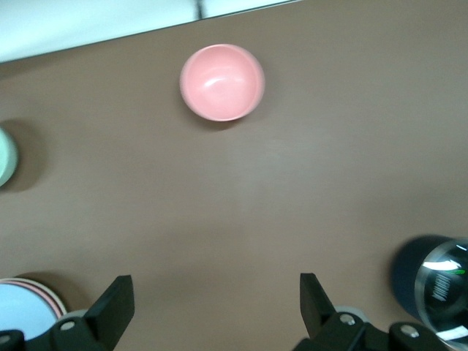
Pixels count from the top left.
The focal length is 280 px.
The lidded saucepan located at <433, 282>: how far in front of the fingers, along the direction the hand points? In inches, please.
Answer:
10.5 in ahead.
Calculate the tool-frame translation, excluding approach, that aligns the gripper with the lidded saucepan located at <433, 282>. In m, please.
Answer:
The gripper should go 0.330 m right and 0.143 m down.
